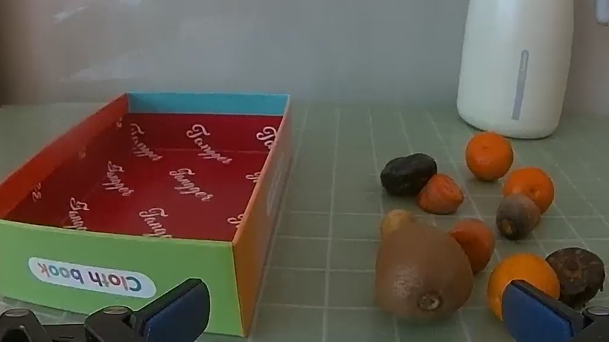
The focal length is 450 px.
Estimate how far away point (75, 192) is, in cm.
30.5
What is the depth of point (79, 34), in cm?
55.7
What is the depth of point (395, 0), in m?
0.552
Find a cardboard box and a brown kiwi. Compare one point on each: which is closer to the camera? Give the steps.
Cardboard box: pixel (118, 277), depth ≈ 19.2 cm
Brown kiwi: pixel (420, 271), depth ≈ 21.3 cm
Comparison: 19.2 < 21.3
Closer to the camera: cardboard box
